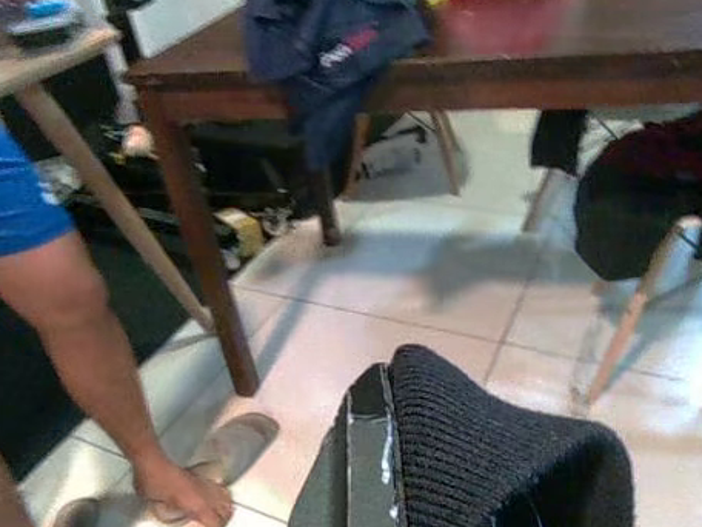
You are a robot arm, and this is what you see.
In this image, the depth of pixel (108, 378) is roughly 34.2 inches.
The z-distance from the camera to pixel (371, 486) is 2.8 inches.
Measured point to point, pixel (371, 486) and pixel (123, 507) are 47.3 inches apart.
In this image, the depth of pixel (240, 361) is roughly 49.1 inches.
